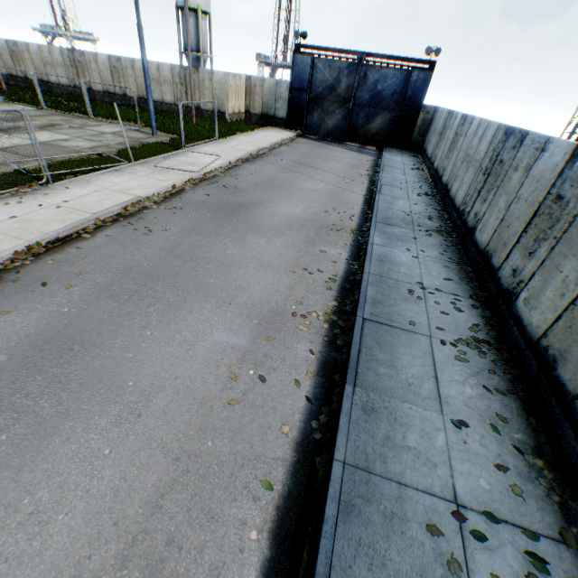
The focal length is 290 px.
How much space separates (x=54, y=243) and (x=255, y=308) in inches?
214

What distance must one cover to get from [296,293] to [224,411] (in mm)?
3234

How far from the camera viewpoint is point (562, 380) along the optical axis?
4.27 metres

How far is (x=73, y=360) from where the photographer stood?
15.0 feet

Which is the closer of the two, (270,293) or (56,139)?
(270,293)

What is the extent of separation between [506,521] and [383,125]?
27.5 metres

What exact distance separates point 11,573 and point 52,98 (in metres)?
35.6

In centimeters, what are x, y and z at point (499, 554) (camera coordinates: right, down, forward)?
(223, 281, 306)

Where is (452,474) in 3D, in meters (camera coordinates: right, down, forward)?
(2.07, 2.35, 3.66)

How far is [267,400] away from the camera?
14.4 ft

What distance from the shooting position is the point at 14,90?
2445 cm

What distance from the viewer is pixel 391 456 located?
3748 mm

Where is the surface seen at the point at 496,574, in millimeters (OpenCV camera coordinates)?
(2075, 2861, 2893)

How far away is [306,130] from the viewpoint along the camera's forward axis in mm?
26500

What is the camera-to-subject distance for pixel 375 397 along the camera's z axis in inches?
175

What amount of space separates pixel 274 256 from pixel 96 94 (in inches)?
1216

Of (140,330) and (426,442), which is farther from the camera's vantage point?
(140,330)

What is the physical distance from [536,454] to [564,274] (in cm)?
289

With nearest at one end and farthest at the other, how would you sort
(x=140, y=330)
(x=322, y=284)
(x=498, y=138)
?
(x=140, y=330), (x=322, y=284), (x=498, y=138)

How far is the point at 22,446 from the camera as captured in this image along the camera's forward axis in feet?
11.5

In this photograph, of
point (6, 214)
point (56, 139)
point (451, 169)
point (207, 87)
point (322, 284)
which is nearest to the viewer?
point (322, 284)

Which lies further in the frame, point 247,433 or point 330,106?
point 330,106

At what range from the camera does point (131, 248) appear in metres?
7.40
